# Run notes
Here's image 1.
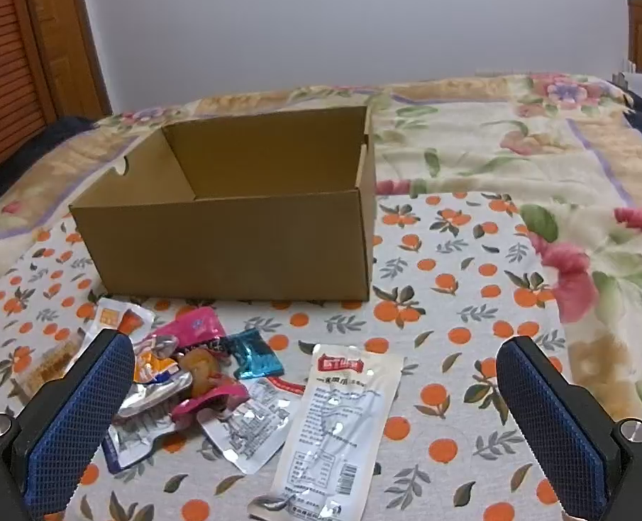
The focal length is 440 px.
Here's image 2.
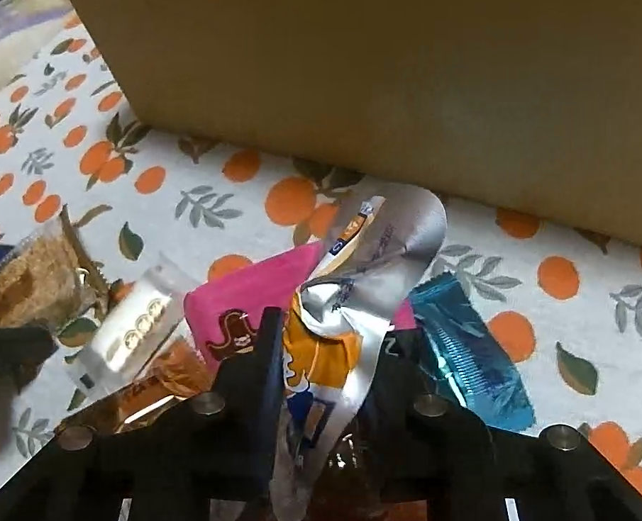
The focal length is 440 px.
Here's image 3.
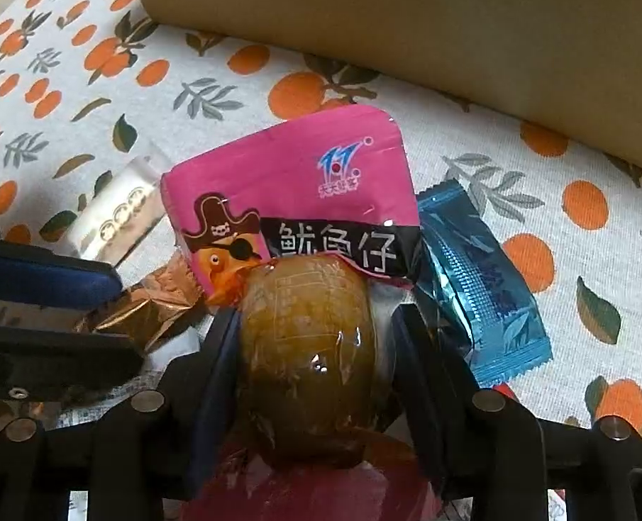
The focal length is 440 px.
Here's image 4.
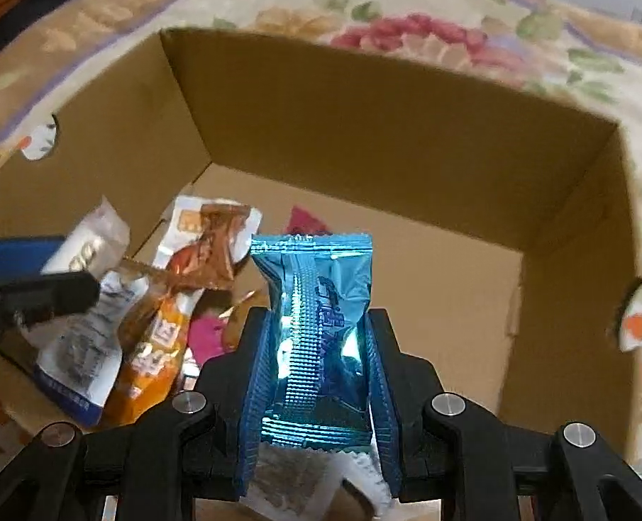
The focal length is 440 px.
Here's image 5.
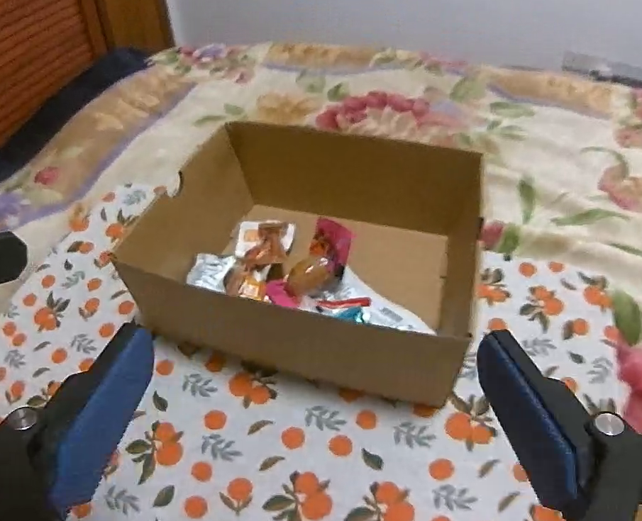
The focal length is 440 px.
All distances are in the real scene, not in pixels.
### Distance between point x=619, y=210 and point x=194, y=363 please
62.2 cm

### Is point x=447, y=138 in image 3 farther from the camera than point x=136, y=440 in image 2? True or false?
True

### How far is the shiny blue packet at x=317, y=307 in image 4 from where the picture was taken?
12.3 cm

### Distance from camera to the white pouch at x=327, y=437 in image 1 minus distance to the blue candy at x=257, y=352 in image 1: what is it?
-7.4 cm

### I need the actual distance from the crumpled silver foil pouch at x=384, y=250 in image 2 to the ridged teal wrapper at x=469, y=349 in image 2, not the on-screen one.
5.3 cm

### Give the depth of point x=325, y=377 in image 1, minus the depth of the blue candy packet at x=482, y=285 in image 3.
23.2 cm

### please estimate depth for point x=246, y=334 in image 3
10.5 cm

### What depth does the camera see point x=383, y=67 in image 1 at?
173.9 cm

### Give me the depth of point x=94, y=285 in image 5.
49.3 cm

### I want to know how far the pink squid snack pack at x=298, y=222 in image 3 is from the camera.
12.1 cm

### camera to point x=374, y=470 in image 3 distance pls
8.7 cm

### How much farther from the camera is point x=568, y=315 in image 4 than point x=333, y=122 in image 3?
7.5 cm

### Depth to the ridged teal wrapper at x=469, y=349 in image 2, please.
13.5 cm

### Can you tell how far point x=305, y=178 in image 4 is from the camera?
32.1 cm

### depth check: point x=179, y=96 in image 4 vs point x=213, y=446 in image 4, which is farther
Point x=179, y=96 in image 4

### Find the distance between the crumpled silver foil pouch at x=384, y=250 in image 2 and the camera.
10.9 cm

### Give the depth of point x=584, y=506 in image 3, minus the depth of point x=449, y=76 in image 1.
-165.6 cm

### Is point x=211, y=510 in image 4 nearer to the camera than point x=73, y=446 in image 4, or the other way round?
Point x=73, y=446 in image 4

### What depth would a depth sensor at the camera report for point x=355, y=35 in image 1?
166.8 cm

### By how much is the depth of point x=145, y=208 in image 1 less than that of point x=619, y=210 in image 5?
17.1 cm

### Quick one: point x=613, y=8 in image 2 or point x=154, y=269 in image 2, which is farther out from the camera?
Point x=154, y=269 in image 2

